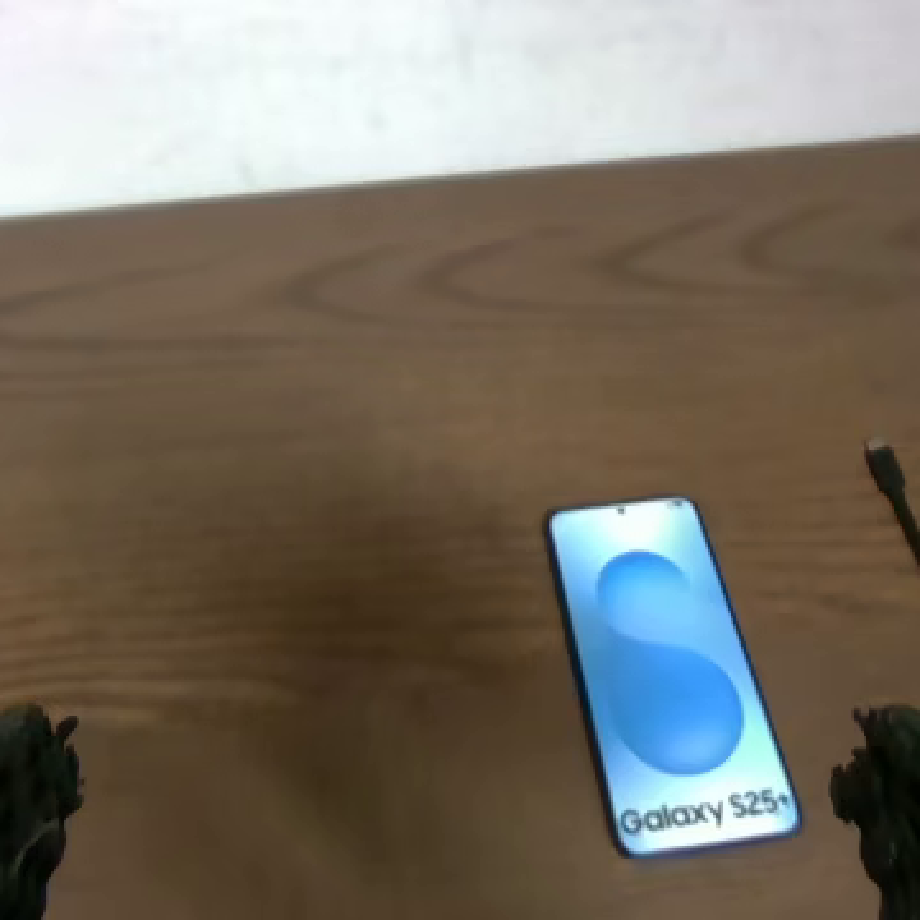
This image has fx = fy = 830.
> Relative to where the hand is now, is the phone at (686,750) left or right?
right
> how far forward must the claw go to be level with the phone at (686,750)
about 18.4 centimeters
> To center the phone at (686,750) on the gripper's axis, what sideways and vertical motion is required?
right by 9.7 centimeters, down by 18.5 centimeters
